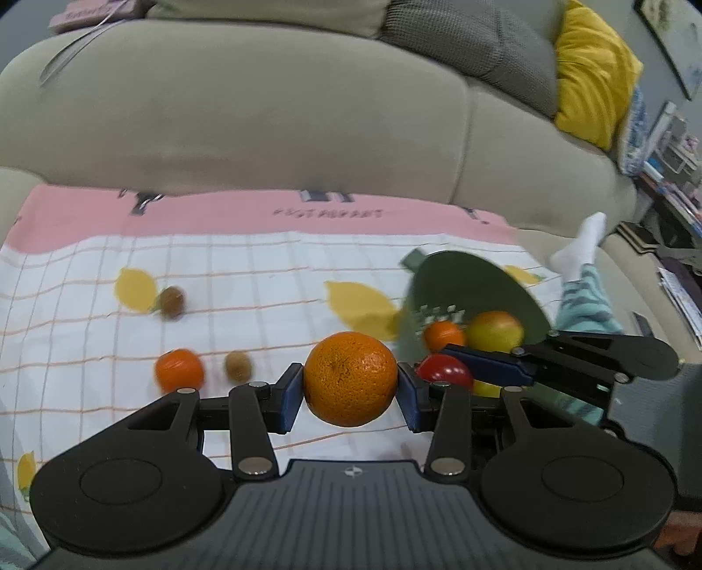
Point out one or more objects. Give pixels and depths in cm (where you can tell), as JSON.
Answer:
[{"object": "yellow-red fruit", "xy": [493, 328], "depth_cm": 32.7}, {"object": "green colander", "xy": [474, 290], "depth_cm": 36.9}, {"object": "checked cloth", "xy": [263, 280], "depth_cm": 34.1}, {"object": "tomato", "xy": [444, 373]}]

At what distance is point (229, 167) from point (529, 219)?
0.67 meters

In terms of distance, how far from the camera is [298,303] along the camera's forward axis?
33.1cm

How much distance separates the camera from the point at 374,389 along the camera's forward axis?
0.12 metres

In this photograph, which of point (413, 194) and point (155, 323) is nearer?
point (155, 323)

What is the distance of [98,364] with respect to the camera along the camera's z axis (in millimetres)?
222

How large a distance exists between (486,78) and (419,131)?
0.23 meters

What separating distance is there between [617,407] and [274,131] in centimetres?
50.8

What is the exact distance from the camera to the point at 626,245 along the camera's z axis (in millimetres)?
846

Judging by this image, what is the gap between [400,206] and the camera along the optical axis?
0.53 meters

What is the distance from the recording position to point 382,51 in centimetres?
45.2

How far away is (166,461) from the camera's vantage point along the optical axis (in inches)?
2.20

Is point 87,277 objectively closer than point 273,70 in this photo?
Yes

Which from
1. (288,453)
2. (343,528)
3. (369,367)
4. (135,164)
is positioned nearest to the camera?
(343,528)

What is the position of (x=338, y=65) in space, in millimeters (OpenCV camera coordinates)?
(-23, -361, 427)

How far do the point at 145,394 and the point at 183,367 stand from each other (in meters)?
0.05

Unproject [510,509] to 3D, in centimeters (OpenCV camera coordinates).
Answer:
(2.8, 3.9, 4.4)

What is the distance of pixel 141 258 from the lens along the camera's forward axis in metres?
0.31
